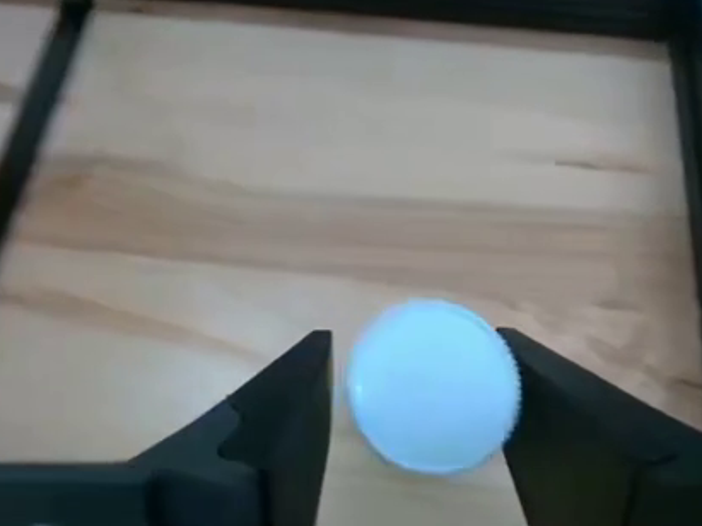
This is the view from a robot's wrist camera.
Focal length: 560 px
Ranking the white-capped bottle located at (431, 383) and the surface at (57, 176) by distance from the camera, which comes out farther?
That's the surface at (57, 176).
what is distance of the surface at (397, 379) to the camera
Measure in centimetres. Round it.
Estimated at 8 centimetres.
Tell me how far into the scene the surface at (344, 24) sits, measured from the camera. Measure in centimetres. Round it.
Depth: 20 centimetres.
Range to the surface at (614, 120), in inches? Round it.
It's 7 inches away.
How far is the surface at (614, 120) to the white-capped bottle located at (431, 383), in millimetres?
It comes to 140 millimetres.
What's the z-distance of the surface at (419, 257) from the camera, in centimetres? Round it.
Looks like 16 centimetres.
